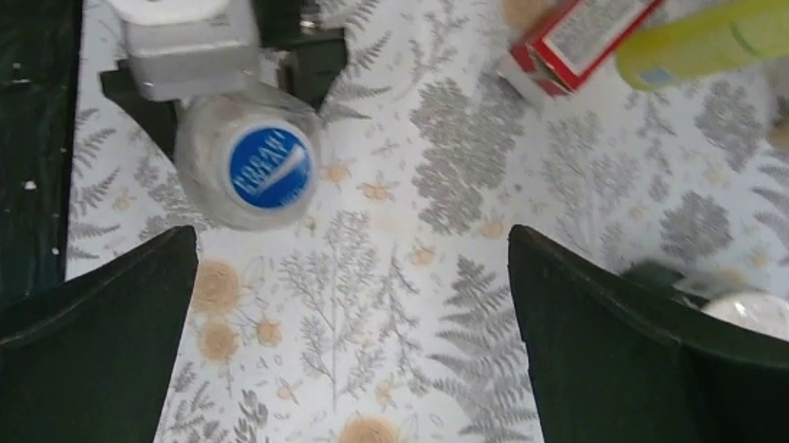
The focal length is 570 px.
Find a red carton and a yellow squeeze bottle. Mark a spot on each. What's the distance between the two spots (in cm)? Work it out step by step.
Red carton: pixel (596, 16), depth ≈ 40.9 cm
Yellow squeeze bottle: pixel (769, 23), depth ≈ 30.5 cm
Offset across the image ≈ 6.0 cm
Depth offset = 40.9 - 30.5 = 10.4 cm
Straight-line distance = √(offset across the image² + depth offset²) = √(6.0² + 10.4²) = 12.0 cm
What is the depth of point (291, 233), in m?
0.431
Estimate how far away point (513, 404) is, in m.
0.445
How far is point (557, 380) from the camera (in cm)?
11.3
